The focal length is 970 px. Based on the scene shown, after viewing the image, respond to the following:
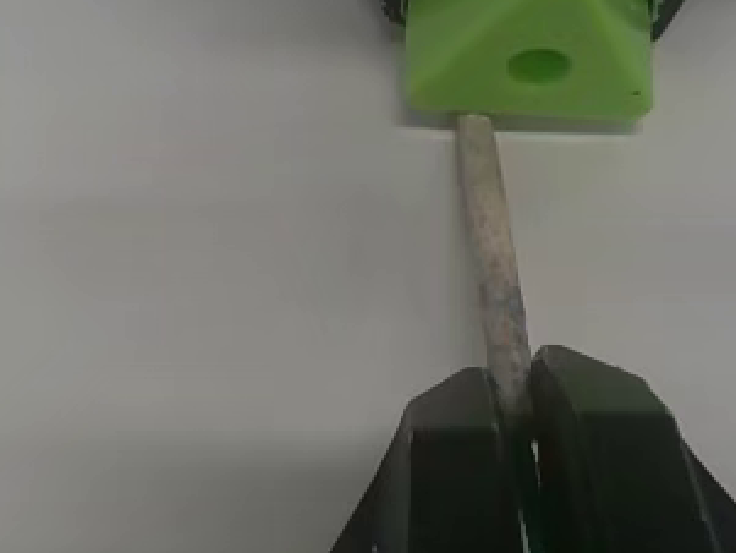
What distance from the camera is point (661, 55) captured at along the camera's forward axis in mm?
128

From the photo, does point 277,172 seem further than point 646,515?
Yes

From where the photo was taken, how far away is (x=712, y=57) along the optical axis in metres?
0.13

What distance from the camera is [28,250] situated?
124 mm

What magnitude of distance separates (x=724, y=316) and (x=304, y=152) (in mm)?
57

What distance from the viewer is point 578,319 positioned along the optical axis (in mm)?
116

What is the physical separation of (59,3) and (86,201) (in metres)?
0.03

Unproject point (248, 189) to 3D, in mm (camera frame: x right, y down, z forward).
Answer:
(-15, -11, 125)

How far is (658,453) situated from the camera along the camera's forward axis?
0.07 metres

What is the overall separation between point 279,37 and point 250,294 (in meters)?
0.04

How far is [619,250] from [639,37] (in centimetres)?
2.6

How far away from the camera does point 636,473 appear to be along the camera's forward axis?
2.82 inches

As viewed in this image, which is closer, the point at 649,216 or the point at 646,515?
the point at 646,515

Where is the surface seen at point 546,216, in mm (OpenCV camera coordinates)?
(23, -8, 121)

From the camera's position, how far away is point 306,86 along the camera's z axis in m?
0.13

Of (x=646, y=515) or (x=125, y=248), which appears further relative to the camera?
(x=125, y=248)

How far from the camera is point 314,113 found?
0.420 ft
